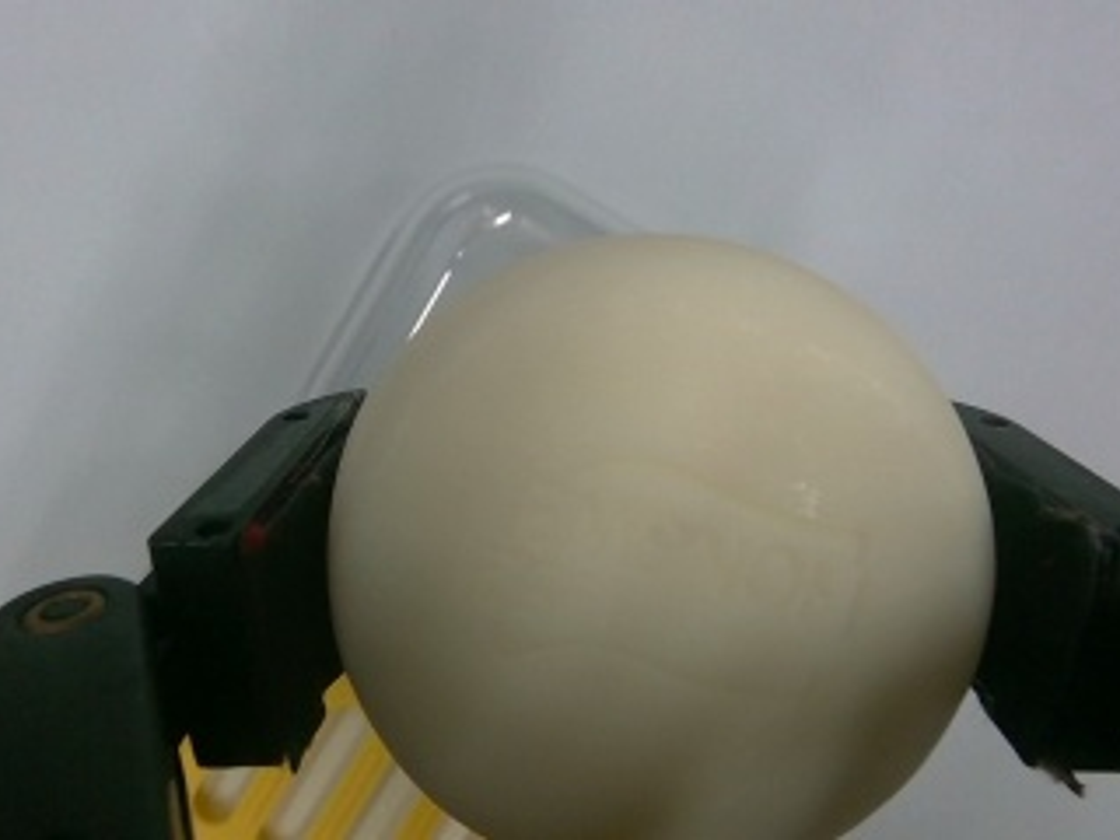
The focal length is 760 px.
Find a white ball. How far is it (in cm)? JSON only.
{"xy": [663, 568], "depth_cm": 6.6}
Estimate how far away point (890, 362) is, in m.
0.07
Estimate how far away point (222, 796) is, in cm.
18.1
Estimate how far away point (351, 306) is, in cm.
18.2
